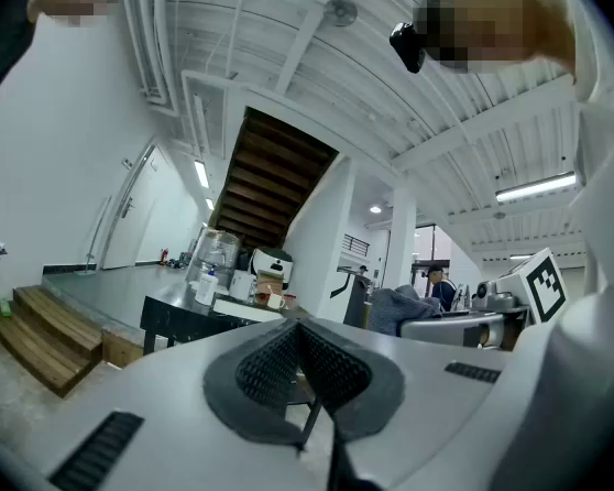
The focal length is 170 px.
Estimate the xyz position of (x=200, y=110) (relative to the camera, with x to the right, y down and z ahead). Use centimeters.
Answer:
(-125.9, -162.0, 140.6)

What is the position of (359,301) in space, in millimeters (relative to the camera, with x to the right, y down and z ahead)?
(676, 719, 2059)

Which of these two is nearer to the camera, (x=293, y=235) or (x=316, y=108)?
(x=316, y=108)

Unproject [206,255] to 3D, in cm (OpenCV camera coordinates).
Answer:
(-122.0, 13.7, 181.3)

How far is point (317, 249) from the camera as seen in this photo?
1.954 metres

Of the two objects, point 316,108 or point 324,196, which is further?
point 324,196

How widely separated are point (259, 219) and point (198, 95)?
2.106 metres

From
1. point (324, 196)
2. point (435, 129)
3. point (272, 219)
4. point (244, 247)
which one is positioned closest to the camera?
point (435, 129)

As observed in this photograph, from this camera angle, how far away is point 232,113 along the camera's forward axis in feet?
4.960

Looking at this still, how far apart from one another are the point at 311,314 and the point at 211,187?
4.079 meters

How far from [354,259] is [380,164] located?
124.43 inches

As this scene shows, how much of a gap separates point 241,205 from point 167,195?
72.41 inches

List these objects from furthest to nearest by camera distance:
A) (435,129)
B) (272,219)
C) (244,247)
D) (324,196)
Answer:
(244,247), (272,219), (324,196), (435,129)

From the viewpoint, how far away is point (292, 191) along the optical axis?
97.61 inches

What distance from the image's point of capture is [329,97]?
53.44 inches

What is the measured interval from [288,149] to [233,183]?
1001mm

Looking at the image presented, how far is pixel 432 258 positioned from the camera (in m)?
4.654

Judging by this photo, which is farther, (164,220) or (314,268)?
(164,220)

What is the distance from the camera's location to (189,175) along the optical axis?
3.320m

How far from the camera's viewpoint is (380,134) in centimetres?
167.2

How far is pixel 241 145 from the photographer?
6.231 ft

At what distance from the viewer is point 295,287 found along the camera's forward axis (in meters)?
2.124

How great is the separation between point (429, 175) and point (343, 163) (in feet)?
4.223
